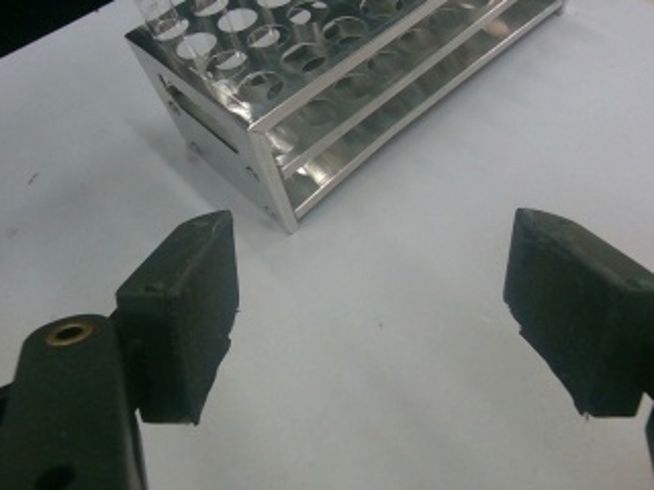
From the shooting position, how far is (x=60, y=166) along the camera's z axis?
0.923 feet

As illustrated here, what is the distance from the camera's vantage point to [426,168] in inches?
9.37

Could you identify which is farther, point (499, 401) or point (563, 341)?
point (499, 401)

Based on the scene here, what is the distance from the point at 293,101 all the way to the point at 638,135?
18.6cm

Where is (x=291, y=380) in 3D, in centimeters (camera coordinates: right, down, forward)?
(-1.5, 5.7, 18.8)

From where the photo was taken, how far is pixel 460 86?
26.7 centimetres

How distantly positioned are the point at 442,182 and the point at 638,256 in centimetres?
9.5

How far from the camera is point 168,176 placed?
0.26 metres

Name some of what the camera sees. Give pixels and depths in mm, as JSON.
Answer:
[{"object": "metal rack", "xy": [317, 82], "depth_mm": 177}]

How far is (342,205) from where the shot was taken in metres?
0.23

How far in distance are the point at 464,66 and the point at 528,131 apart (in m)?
0.05

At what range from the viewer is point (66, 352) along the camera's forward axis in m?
0.07

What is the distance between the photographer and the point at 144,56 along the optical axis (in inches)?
8.41

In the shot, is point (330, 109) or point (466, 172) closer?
point (330, 109)

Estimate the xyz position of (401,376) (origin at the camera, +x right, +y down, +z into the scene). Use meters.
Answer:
(0.031, 0.054, 0.182)

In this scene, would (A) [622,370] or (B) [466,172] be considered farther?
(B) [466,172]

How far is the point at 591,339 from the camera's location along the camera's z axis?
74mm

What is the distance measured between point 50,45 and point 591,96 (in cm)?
39.9
